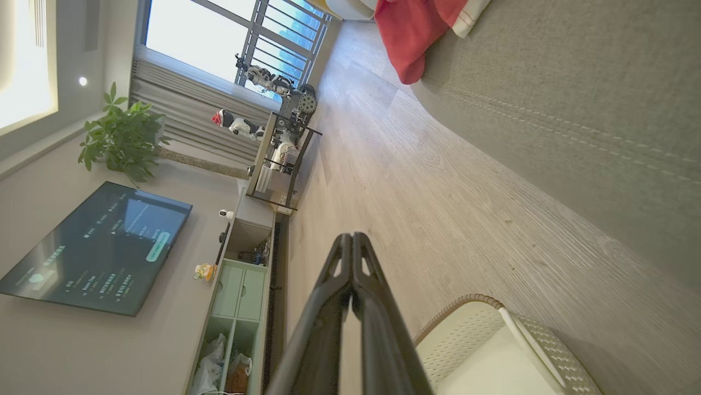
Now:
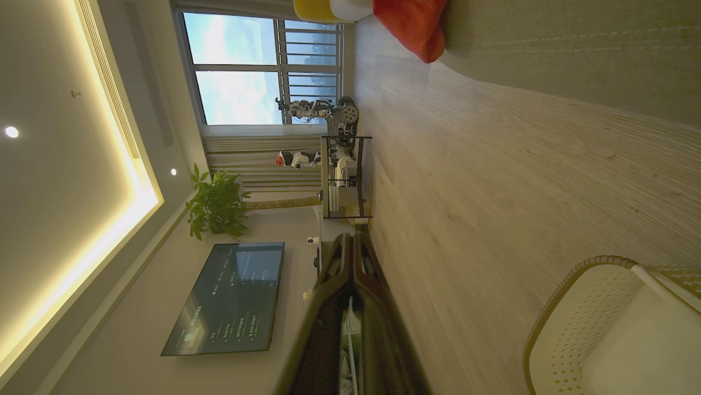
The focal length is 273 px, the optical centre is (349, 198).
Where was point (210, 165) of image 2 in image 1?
[131, 92]
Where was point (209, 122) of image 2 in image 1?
[149, 44]
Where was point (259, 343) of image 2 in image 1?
[126, 306]
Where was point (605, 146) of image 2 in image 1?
[506, 211]
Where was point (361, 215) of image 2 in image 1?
[286, 205]
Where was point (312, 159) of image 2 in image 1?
[253, 131]
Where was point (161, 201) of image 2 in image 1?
[54, 108]
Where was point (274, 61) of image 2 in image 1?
[248, 16]
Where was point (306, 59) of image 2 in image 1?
[283, 31]
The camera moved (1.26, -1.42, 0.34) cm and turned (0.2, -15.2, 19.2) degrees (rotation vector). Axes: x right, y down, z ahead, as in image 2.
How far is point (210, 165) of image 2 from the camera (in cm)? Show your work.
Same point in image 1: (131, 92)
Lens distortion: small
Corrected for the turn = (131, 92) rotated by (-0.2, 15.2, -19.2) degrees = (212, 164)
Shift in x = 212 - 210 = 2 px, too small to triangulate
Estimated depth ≈ 394.1 cm
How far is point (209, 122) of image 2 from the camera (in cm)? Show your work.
Same point in image 1: (149, 44)
Lens distortion: small
Corrected for the turn = (149, 44) rotated by (-0.2, 15.2, -19.2) degrees = (212, 121)
Shift in x = 212 - 209 = 3 px, too small to triangulate
Estimated depth ≈ 391.2 cm
